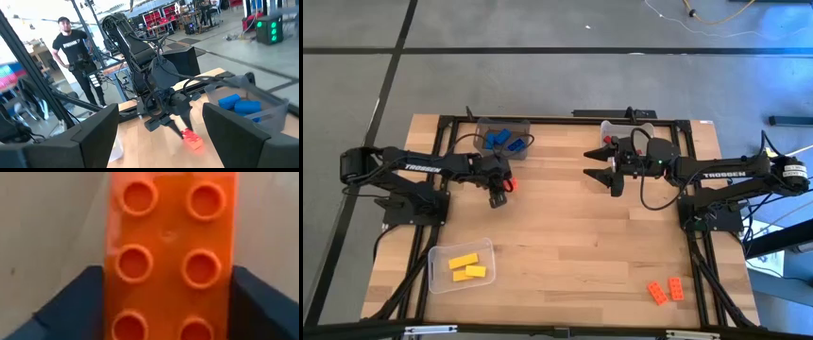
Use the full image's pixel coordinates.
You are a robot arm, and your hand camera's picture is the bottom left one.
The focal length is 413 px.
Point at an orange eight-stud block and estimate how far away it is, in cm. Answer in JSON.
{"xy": [174, 231], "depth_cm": 10.0}
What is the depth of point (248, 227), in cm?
12.2
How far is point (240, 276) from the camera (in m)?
0.10
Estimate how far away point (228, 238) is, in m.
0.10
